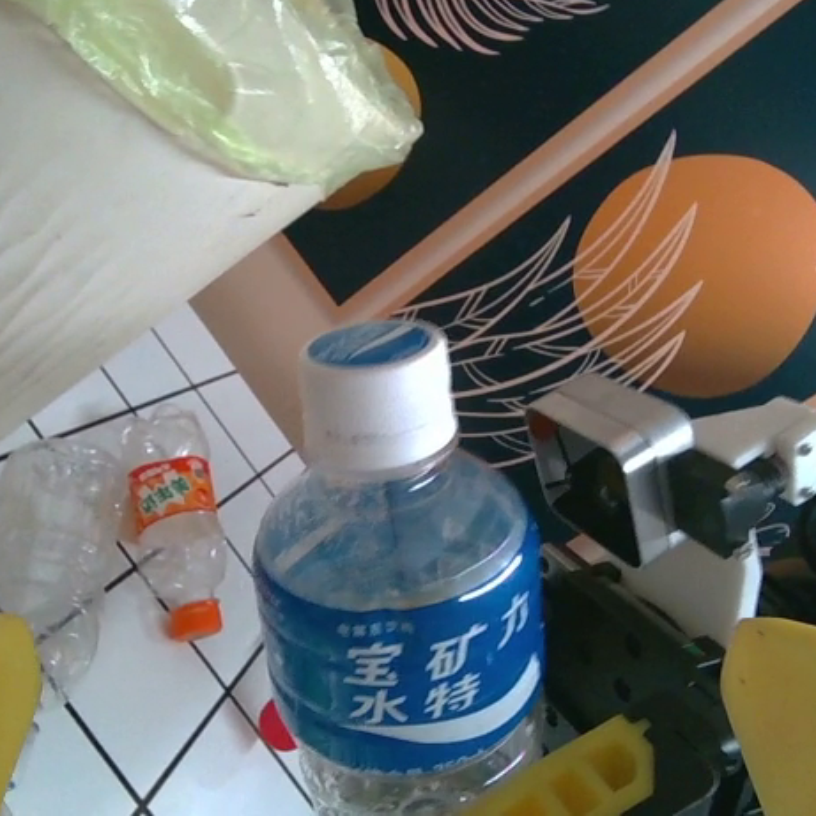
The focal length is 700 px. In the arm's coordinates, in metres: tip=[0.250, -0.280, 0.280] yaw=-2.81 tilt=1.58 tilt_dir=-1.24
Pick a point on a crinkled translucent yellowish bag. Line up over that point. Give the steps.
Crinkled translucent yellowish bag: pixel (252, 57)
Going straight down, the gripper lands: left of the image
Gap right in the image ≈ -0.081 m (measured parallel to the ground, though from here the point appears right of the landing spot)
Gap up in the image ≈ 0.175 m
Image right, in the arm's axes = (cos(yaw), sin(yaw)) = (cos(-2.81), sin(-2.81)) = (-0.946, -0.326)
Image up, in the arm's axes = (-sin(yaw), cos(yaw)) = (0.326, -0.946)
Move = gap right · image right + gap up · image up = -0.081 · (-0.946, -0.326) + 0.175 · (0.326, -0.946) = (0.134, -0.139) m
Target = tip + move = (0.250, -0.280) + (0.134, -0.139) = (0.384, -0.419) m
Length of the move = √(0.134² + (-0.139)²) = 0.193 m
Lined up to begin with (within 0.02 m)? 0.193 ≥ 0.02, so no
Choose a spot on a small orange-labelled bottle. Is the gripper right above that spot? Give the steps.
Small orange-labelled bottle: pixel (170, 507)
Going straight down, the gripper lands: left of the image
Gap right in the image ≈ 0.058 m
Gap up in the image ≈ 0.298 m
Image right, in the arm's axes = (cos(yaw), sin(yaw)) = (cos(-2.81), sin(-2.81)) = (-0.946, -0.326)
Image up, in the arm's axes = (-sin(yaw), cos(yaw)) = (0.326, -0.946)
Move = gap right · image right + gap up · image up = 0.058 · (-0.946, -0.326) + 0.298 · (0.326, -0.946) = (0.042, -0.301) m
Target = tip + move = (0.250, -0.280) + (0.042, -0.301) = (0.292, -0.581) m
Length of the move = √(0.042² + (-0.301)²) = 0.304 m
Lined up (within 0.02 m)? 0.304 ≥ 0.02, so no
